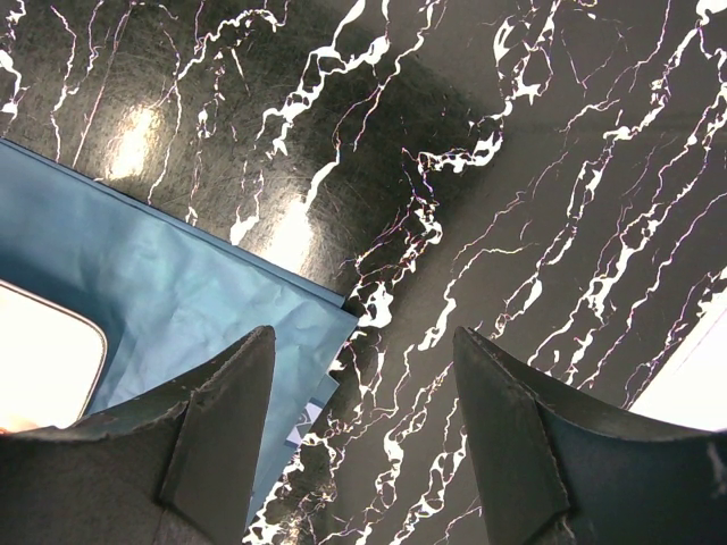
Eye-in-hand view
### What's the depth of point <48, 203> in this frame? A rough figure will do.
Somewhere near 0.32 m.

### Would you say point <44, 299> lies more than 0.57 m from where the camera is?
No

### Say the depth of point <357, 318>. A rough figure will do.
It's about 0.36 m away.

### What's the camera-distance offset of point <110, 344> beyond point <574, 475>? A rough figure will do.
The gap is 0.30 m.

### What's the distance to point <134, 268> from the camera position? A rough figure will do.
Its depth is about 0.34 m.

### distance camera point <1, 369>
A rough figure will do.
It's about 0.35 m away.

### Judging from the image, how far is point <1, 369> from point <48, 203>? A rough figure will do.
About 0.14 m, straight-line.

